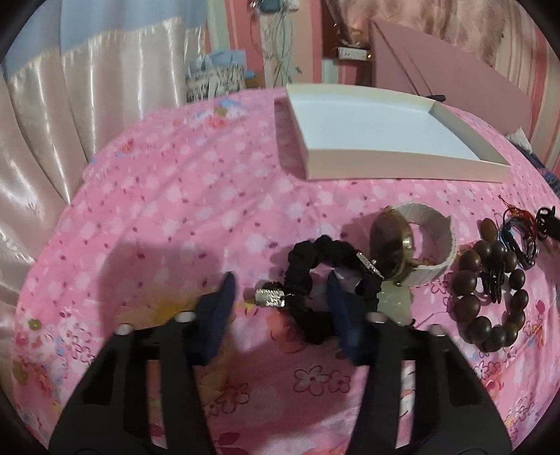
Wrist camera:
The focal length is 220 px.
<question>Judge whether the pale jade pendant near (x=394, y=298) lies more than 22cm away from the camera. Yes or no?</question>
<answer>No</answer>
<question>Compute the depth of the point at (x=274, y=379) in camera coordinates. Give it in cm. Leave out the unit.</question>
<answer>8.5</answer>
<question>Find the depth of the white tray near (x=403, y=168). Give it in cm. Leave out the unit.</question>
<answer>16.8</answer>
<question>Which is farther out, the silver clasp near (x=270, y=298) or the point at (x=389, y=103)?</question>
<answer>point at (x=389, y=103)</answer>
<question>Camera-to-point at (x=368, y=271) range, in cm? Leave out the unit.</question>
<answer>10.4</answer>
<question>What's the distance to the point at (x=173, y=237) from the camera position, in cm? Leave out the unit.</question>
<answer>14.8</answer>
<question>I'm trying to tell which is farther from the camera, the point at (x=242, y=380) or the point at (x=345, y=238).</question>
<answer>point at (x=345, y=238)</answer>
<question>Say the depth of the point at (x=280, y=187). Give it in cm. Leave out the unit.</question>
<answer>17.7</answer>
